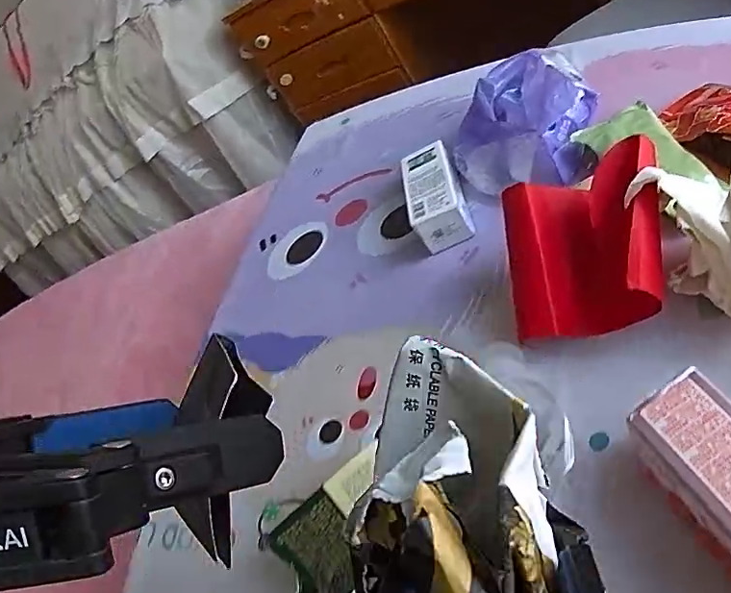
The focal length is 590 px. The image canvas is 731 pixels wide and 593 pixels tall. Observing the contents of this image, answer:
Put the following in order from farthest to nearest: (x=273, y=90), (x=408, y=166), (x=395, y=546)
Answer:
1. (x=273, y=90)
2. (x=408, y=166)
3. (x=395, y=546)

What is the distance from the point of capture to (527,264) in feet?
1.058

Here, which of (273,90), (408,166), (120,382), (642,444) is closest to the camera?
(642,444)

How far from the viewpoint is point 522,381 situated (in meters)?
0.328

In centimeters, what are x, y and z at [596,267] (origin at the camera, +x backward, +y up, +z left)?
(-30.9, 1.8, -12.6)

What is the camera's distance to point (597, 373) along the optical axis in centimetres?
30.5

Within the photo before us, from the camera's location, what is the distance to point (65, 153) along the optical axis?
6.046ft

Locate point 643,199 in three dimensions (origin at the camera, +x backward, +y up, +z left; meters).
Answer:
(-0.280, 0.055, -0.141)

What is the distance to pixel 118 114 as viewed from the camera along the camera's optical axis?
165.2 centimetres

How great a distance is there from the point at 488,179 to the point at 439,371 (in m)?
0.333

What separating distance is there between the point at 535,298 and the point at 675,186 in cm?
9.9

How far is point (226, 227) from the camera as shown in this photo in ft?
3.357

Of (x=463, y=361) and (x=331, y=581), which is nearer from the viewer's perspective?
(x=463, y=361)

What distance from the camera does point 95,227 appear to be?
6.653 ft

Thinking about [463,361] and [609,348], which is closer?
[463,361]

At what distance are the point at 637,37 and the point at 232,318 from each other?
0.486 meters

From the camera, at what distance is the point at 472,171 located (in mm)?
456

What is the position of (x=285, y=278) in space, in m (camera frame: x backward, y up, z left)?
(-0.541, 0.018, 0.074)

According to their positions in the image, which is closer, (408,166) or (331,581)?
(331,581)

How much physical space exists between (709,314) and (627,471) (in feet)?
0.343

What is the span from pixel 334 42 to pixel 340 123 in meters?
0.910

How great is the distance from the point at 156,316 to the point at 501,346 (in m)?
0.772

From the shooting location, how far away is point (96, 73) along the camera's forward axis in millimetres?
1640
